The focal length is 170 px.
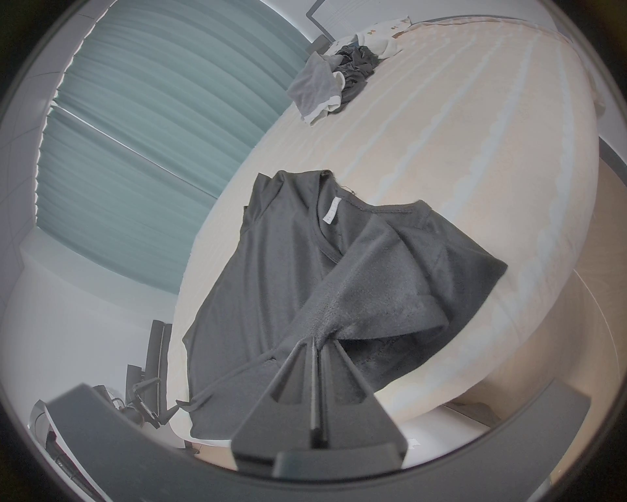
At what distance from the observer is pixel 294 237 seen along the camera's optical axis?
0.23 metres

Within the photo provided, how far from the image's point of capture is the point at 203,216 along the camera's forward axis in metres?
1.58

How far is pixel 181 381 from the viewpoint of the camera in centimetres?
38.5

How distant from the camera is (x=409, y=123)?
0.568 ft

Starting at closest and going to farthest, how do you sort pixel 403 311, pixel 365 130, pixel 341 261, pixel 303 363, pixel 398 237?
pixel 303 363
pixel 403 311
pixel 398 237
pixel 341 261
pixel 365 130

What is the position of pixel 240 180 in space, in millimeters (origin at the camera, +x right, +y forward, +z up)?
(-382, 808, 368)

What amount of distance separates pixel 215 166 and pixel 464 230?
175.9 cm

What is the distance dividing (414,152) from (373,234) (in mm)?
118

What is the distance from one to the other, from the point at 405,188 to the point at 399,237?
66 mm

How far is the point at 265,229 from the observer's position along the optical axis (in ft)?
1.02

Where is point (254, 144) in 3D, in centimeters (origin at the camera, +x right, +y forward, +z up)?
(-53.8, 133.8, 96.8)

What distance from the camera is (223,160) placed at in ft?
4.34

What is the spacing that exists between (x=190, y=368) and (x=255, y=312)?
34.1 cm

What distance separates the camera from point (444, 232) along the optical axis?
0.10 m

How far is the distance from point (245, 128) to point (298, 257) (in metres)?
1.58

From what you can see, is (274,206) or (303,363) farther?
(274,206)

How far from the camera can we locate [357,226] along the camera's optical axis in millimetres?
166

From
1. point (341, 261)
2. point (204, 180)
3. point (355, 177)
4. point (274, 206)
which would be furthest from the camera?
point (204, 180)

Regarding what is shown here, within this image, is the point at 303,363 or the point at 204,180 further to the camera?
the point at 204,180

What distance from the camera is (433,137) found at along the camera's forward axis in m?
0.14

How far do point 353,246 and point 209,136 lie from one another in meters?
1.67

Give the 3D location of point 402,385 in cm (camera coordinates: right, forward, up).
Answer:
(6.3, 9.2, -9.5)
